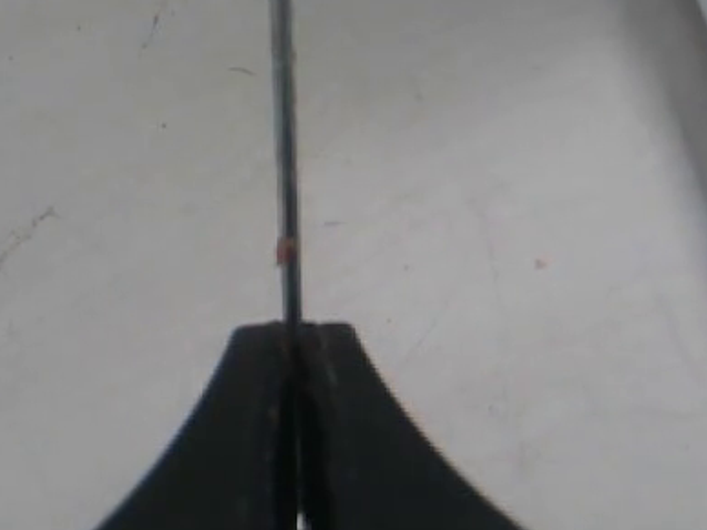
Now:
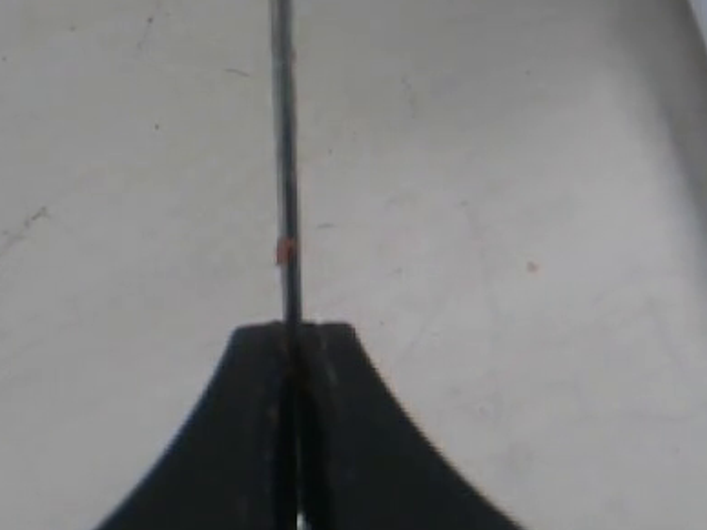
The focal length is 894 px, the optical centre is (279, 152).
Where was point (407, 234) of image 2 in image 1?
[413, 231]
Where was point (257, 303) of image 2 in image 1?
[263, 300]
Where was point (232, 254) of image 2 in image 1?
[238, 252]
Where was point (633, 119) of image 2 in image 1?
[640, 114]
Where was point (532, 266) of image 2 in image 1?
[540, 263]
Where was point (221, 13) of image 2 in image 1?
[225, 12]
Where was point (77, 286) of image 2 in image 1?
[83, 286]
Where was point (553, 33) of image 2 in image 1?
[559, 29]
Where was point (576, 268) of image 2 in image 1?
[584, 265]
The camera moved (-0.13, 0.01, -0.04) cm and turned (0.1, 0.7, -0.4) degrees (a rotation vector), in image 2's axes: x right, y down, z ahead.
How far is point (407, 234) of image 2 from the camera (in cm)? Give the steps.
Match in image 1: (413, 231)
Lens distortion: small
Corrected for the turn = (413, 231) rotated by (-0.1, -0.7, 0.4) degrees = (401, 233)
Disparity in x = 401 - 407 = -6 px, too small to triangulate
Depth by eye ~ 23.1 cm
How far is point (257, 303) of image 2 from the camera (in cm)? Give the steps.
Match in image 1: (263, 300)
Lens distortion: small
Corrected for the turn = (263, 300) rotated by (-0.1, -0.7, 0.4) degrees = (251, 301)
Disparity in x = 251 - 257 = -6 px, too small to triangulate
Depth by eye ~ 23.1 cm
